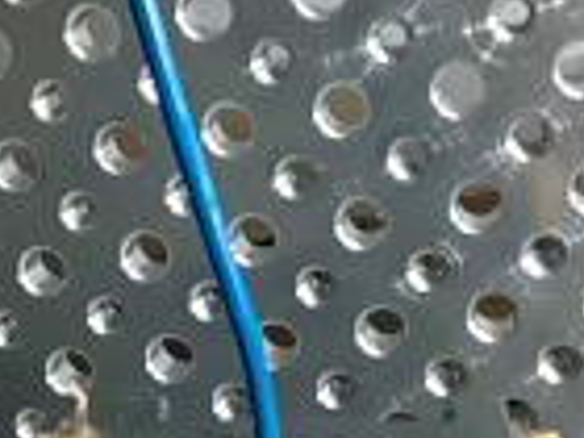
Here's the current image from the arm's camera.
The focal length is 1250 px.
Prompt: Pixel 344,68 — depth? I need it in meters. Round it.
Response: Roughly 0.21 m.

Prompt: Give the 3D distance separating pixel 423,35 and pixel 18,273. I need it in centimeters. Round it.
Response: Best guess: 9 cm.

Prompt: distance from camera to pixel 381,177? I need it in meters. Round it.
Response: Roughly 0.22 m from the viewpoint.

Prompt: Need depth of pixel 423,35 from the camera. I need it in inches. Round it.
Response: Roughly 8 in.

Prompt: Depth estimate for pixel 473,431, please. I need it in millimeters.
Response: Depth: 120 mm.

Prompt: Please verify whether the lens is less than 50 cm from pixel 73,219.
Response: yes

